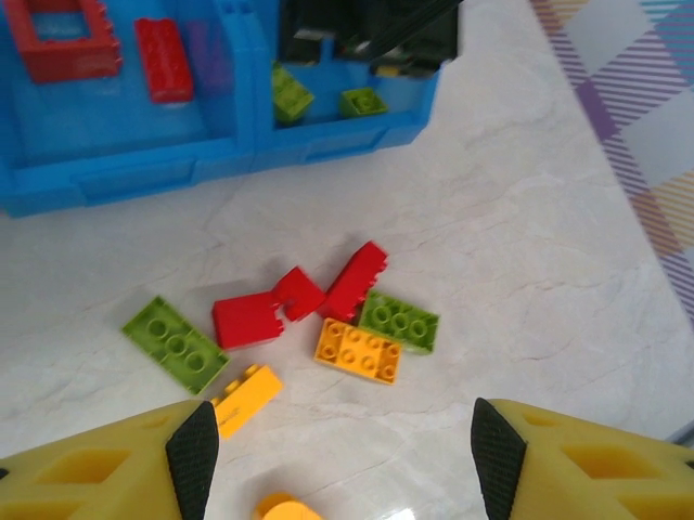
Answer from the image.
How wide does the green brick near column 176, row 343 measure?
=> I'd put it at 2.9 cm.
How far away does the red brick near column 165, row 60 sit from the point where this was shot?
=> The depth is 32.9 cm.
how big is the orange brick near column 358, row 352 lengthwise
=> Around 6.3 cm long.
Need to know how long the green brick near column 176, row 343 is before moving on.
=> It's about 6.3 cm long.
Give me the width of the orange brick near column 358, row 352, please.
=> About 3.2 cm.
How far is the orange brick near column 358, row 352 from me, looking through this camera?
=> I'd estimate 31.0 cm.
